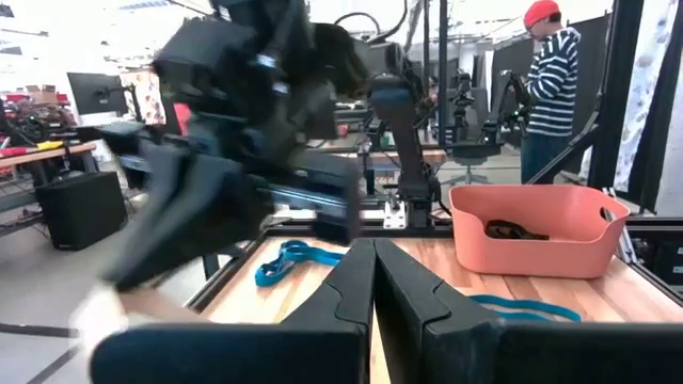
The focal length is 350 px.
Is the spot at pixel 344,287 more remote from the camera than the spot at pixel 644,108? (Y/N)
Answer: N
Say which is nearer to the lens: the spot at pixel 432,186 or the spot at pixel 85,162.
Answer: spot at pixel 432,186
If I'm looking through this camera, how far away is the spot at pixel 45,148, in m?
Answer: 3.02
What depth does the camera see the spot at pixel 278,52 at, in m?
Answer: 0.23
Please determine how far apart the spot at pixel 278,52 and the spot at pixel 432,186 are. Report lengths in m.
Answer: 0.57
